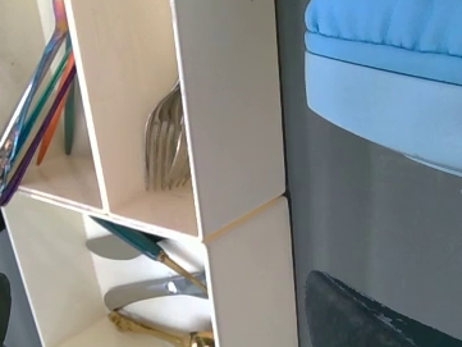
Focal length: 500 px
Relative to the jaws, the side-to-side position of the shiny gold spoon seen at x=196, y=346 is 24 millimetres to the right.
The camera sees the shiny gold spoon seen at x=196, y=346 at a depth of 367 millimetres.
